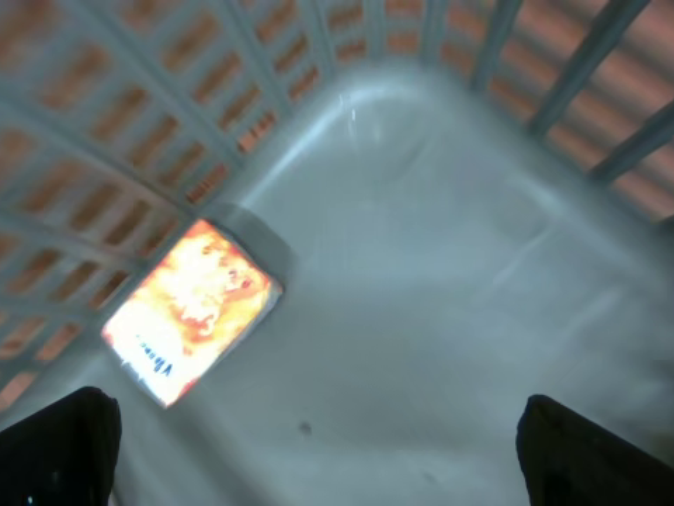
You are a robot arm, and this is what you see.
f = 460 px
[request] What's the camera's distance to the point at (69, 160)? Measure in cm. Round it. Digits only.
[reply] 17
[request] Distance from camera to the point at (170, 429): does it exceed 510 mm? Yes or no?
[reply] no
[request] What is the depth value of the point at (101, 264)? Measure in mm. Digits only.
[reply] 224
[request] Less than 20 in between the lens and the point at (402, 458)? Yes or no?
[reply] yes
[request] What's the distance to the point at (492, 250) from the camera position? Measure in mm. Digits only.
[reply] 236
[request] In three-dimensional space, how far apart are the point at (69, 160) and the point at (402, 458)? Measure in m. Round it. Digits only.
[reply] 0.20
